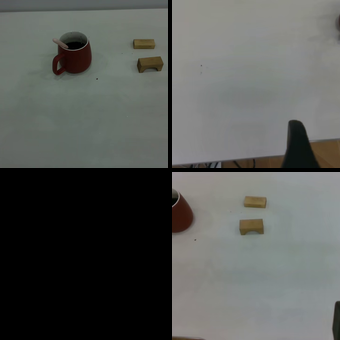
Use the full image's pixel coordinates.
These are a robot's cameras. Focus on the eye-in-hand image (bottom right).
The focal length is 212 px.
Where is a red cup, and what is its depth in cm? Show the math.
Location: (177, 215)
Opposite edges: (179, 192), (179, 232)
Span in the image = 232 − 192 = 40 px
True span ≈ 10.1 cm
Depth = focal length × true span / span in the image = 212 × 10.1 / 40 = 53.5 cm
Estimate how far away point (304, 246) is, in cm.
55.1
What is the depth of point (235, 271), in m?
0.515
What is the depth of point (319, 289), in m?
0.493
